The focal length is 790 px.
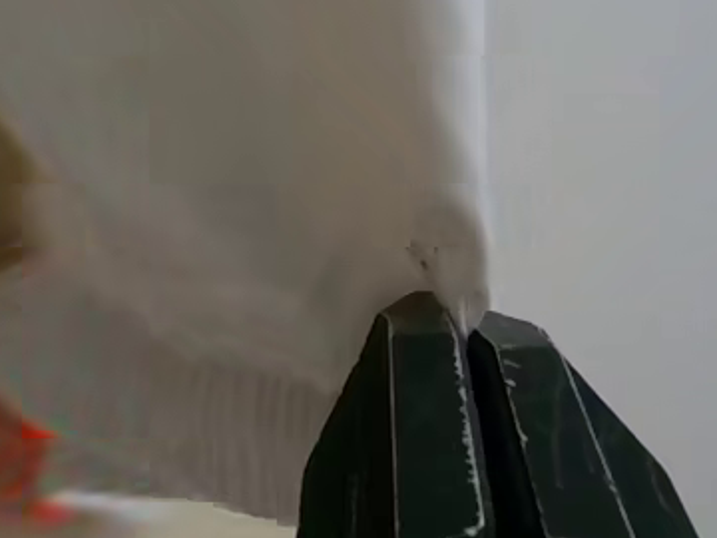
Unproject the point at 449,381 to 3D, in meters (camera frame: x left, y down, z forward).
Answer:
(-0.008, 0.010, 0.068)

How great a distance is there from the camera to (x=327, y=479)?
0.207 ft

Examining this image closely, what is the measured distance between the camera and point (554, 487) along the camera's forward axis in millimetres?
60

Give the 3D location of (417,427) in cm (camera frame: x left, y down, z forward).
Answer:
(-0.5, 1.3, 6.4)

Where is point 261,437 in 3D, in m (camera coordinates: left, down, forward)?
(0.014, 0.025, 0.116)

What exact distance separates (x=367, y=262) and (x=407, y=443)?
1.13 inches

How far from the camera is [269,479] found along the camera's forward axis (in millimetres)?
116

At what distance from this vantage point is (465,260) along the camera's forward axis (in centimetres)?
7.7

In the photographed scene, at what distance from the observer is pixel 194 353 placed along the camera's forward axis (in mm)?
124

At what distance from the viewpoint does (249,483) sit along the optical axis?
0.120 m

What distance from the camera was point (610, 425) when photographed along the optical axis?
0.066 m

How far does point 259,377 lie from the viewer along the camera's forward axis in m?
0.113

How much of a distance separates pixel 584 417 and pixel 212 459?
0.075 m

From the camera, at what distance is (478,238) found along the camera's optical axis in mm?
77
